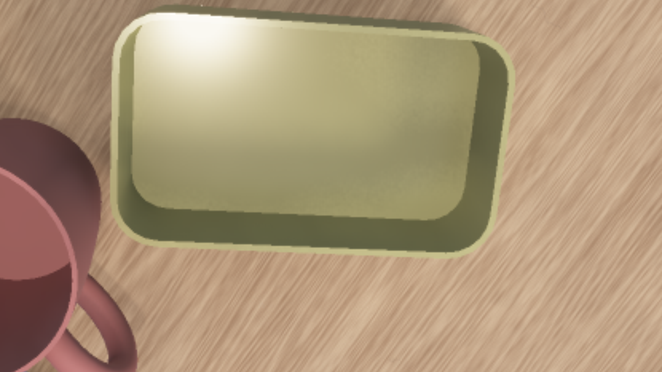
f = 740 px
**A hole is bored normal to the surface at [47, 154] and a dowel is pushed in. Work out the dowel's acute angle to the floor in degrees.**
5

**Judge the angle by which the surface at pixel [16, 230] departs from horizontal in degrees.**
0

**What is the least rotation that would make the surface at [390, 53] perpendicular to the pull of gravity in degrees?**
0

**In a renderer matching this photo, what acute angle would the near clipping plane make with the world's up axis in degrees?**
71

